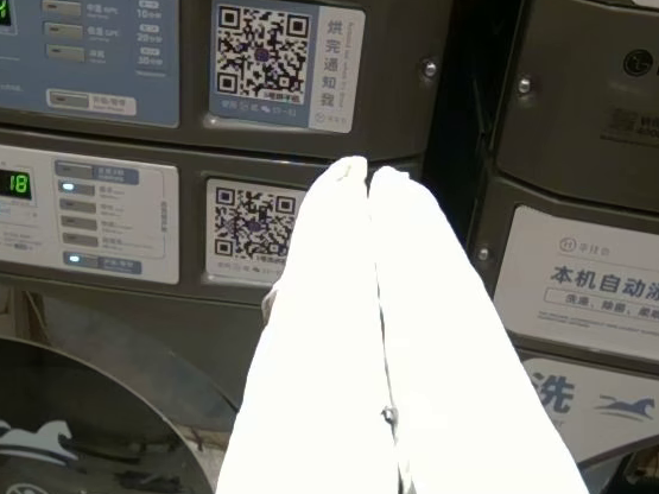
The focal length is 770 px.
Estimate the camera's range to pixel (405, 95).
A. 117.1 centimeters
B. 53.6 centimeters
B
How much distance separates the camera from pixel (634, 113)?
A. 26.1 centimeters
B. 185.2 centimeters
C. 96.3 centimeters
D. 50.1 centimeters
D
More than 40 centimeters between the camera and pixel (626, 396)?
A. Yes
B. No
A
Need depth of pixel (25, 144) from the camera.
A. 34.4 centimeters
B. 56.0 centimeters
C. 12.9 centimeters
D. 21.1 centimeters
B
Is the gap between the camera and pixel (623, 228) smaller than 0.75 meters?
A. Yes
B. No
A
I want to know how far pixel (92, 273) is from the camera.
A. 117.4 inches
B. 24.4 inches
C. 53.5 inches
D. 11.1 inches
B
